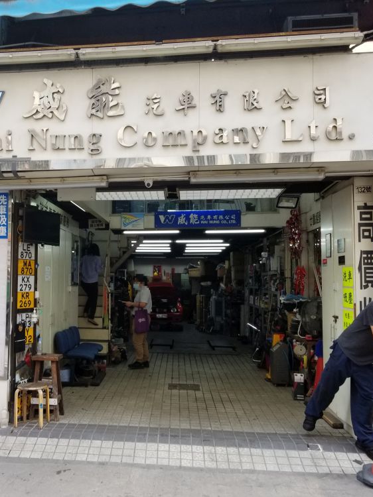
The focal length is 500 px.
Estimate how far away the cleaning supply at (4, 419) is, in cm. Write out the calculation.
Opposite edges: (4, 408), (4, 428)
Physical size ≈ 21.4 cm
Apparent size = 428 - 408 = 20 px
Distance = focal length * physical size / apparent size = 500 * 21.4 / 20 = 535.0 cm
